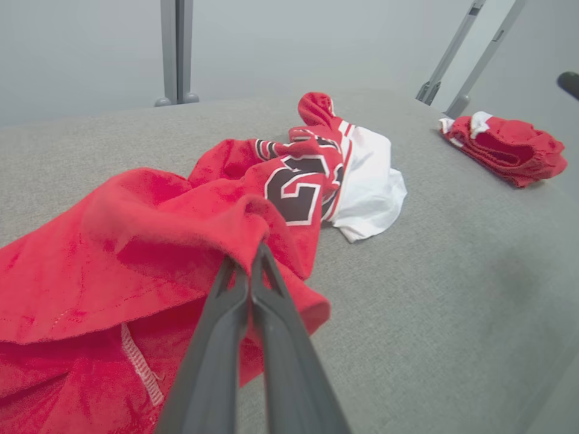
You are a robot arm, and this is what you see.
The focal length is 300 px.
Prompt: How far back from the lens is the surface at column 169, row 130? (Unit: centimeters)
Response: Approximately 34.1 cm.

Prompt: From where the camera is, is the surface at column 400, row 331 the more distant one compared to the surface at column 119, row 296? Write 1 for yes and 0 for no.
Response: 1

Prompt: The surface at column 415, row 264 is how far from the camera? (Unit: centimeters)
Response: Approximately 28.0 cm.

